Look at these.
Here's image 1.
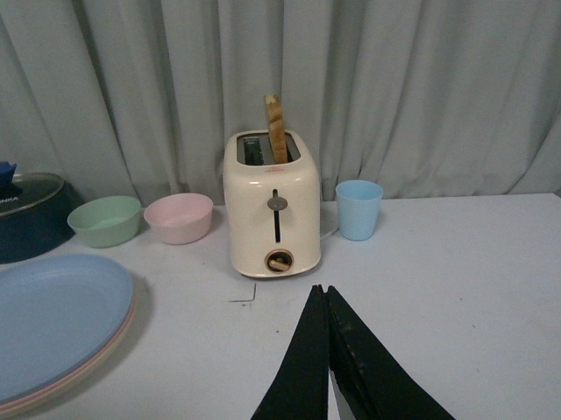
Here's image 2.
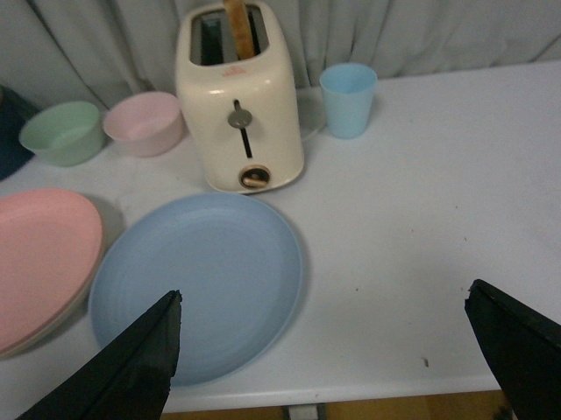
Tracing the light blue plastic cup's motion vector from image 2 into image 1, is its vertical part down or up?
down

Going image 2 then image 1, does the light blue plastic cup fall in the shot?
yes

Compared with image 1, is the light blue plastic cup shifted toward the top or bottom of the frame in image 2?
top

